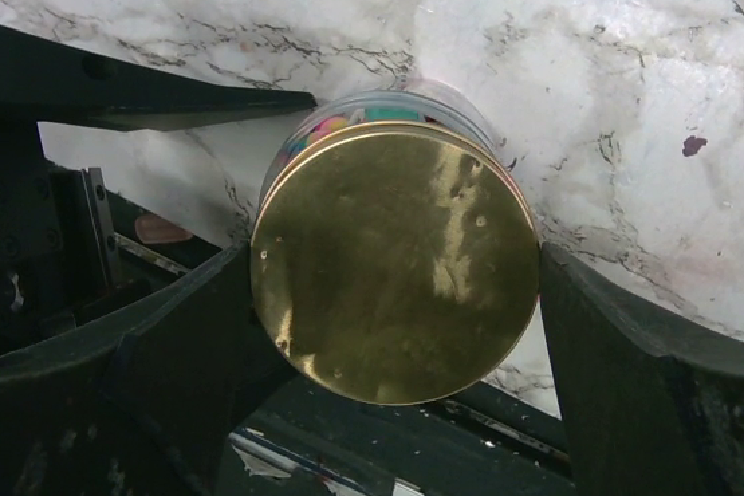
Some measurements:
Input: Measure the width of the gold lid from the image.
Output: Around 0.078m across.
